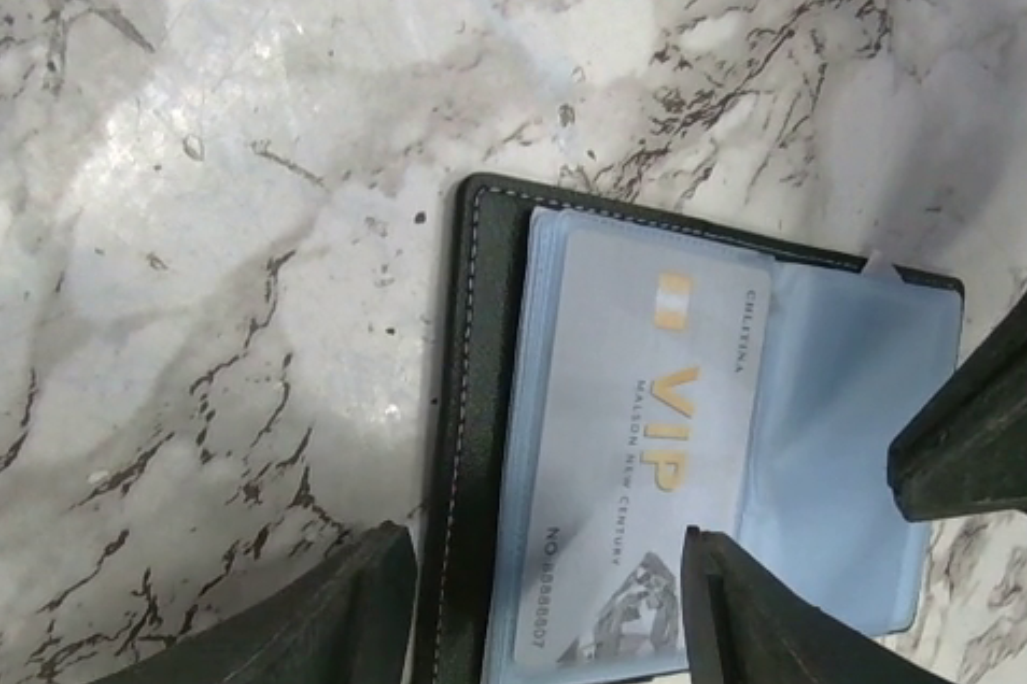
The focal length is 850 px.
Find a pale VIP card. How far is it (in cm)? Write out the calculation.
Location: (659, 312)
Opposite edges: (614, 658), (673, 234)
Apparent size = sqrt((673 - 614)^2 + (658 - 234)^2) = 428 px
Actual size: about 8.9 cm
Distance = focal length * actual size / apparent size = 850 * 8.9 / 428 = 17.7 cm
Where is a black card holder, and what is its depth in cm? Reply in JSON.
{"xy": [494, 207], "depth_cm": 15.3}
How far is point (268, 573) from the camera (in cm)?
14.6
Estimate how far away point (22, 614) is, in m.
0.13
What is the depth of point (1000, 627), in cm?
29.1
